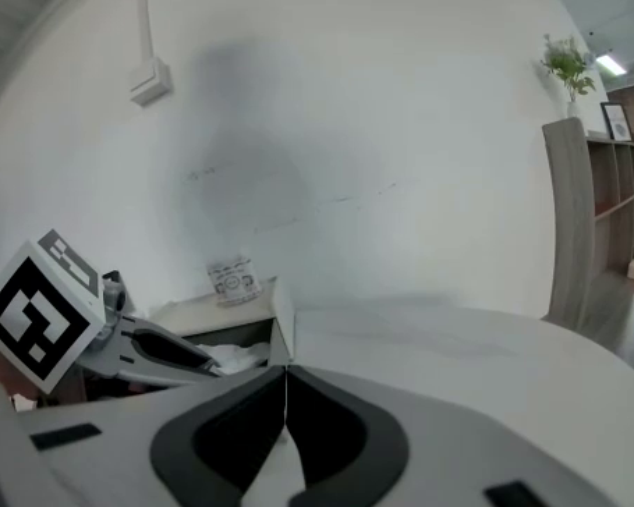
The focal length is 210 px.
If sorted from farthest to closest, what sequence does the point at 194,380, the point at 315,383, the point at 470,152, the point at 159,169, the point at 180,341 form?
the point at 470,152 > the point at 159,169 > the point at 180,341 > the point at 194,380 > the point at 315,383

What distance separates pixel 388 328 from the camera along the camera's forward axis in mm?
296

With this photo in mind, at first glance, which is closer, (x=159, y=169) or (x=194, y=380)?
(x=194, y=380)

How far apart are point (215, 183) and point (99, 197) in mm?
330

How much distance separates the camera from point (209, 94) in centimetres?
33.5

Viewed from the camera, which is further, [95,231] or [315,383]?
[95,231]

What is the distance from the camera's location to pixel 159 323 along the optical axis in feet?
0.883

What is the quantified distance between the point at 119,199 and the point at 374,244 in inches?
23.04

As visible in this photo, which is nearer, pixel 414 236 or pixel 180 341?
pixel 180 341

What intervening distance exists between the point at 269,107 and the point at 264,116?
0.020 meters

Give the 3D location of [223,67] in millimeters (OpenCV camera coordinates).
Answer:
(-177, -388, 325)

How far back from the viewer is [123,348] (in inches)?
4.26

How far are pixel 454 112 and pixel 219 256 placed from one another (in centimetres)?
59.7

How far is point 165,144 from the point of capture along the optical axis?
34.6cm

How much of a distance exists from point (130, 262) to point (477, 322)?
68.4 cm

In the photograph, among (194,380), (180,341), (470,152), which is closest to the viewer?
(194,380)

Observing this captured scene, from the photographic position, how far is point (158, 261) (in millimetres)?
395

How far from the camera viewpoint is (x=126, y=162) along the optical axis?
342 mm

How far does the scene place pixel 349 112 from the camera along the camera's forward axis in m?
0.369

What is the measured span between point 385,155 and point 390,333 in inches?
12.66

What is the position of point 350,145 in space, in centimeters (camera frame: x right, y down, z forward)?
(6.8, -20.6, 38.2)

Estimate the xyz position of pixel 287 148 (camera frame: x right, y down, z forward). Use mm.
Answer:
(-51, -200, 374)

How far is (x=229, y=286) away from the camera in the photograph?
284mm
